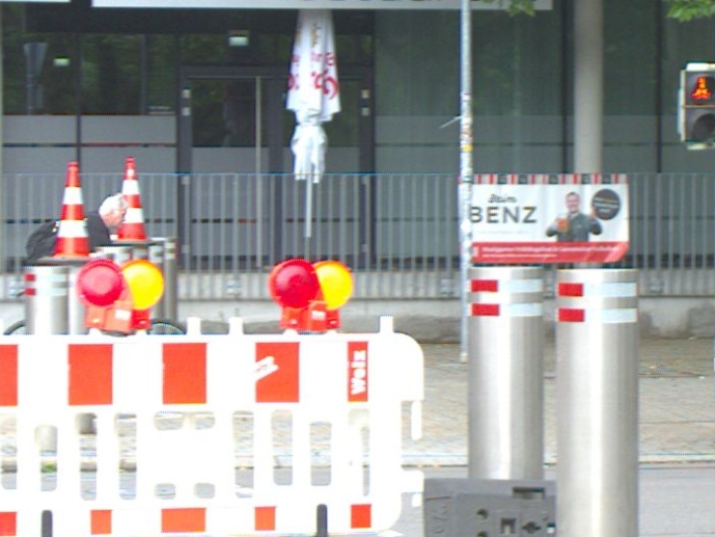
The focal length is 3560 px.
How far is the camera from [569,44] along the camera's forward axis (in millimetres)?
45835

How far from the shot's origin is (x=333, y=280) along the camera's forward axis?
40432 mm

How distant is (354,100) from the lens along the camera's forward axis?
4234cm

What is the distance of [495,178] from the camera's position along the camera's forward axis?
40.7 m

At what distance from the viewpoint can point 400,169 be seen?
44.9 meters

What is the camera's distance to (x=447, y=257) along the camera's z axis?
4072cm

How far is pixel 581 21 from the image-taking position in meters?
45.7

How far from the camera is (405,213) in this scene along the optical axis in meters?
44.9

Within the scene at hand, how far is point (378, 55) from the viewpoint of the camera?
4262cm

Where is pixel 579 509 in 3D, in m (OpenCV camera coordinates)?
(0.92, 0.99, 14.74)
